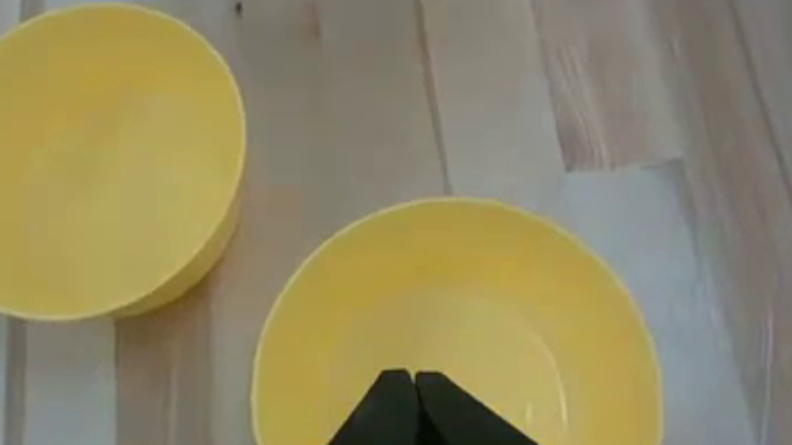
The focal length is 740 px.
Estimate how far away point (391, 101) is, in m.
0.296
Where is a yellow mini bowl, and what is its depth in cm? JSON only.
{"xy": [457, 289], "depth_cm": 26.5}
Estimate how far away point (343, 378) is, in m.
0.259
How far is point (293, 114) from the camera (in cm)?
30.0
